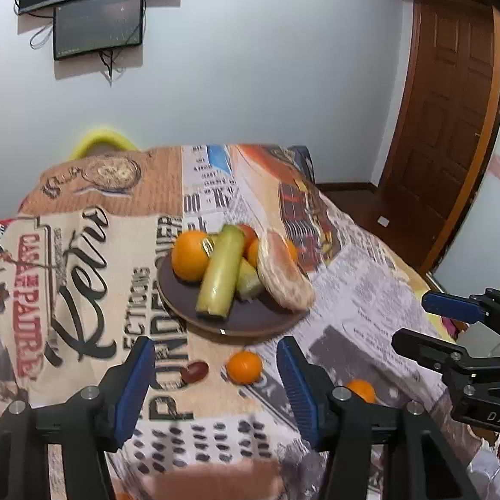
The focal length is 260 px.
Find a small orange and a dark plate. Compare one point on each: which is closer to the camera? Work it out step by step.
Small orange: at (243, 366), depth ~ 23.1 cm
Dark plate: at (258, 318), depth ~ 29.0 cm
Depths: 23.1 < 29.0
Answer: small orange
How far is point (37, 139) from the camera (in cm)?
91.5
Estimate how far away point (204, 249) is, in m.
0.297
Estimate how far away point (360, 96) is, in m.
1.320
